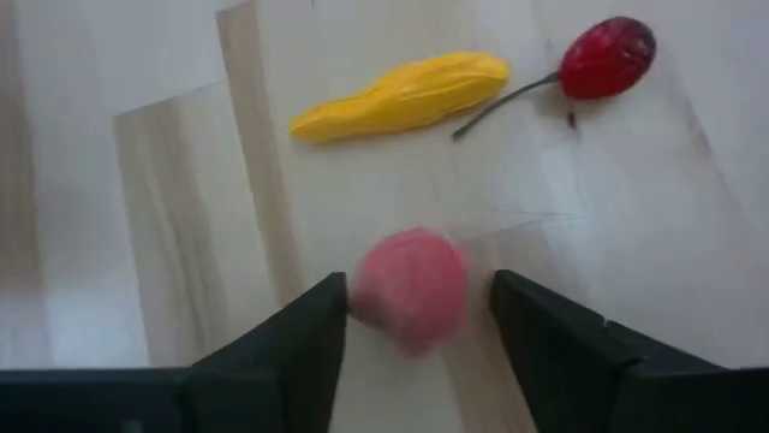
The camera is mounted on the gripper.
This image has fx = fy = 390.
The pink ball seen at (410, 286) is approximately 3.0 cm in width.
The camera sees the pink ball seen at (410, 286) at a depth of 9.4 cm.
